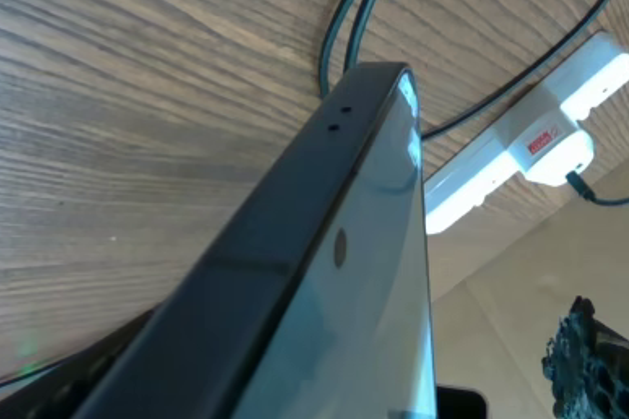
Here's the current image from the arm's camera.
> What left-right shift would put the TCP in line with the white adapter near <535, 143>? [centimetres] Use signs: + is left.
-10.8
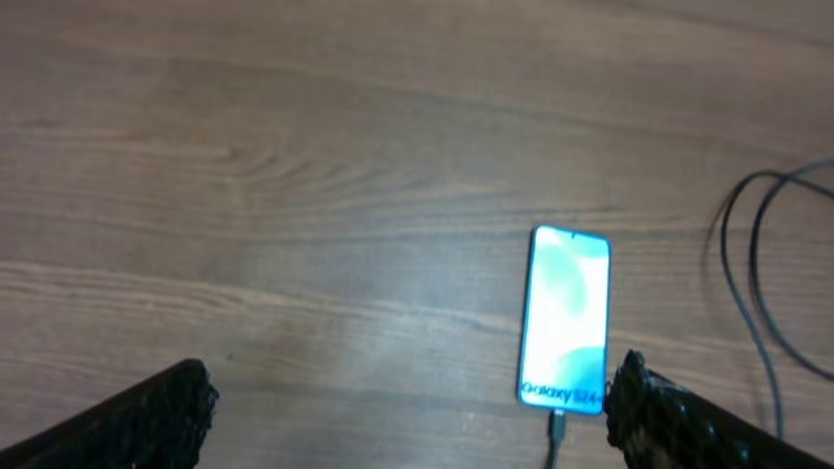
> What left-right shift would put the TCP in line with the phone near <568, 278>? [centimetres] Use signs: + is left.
-13.6
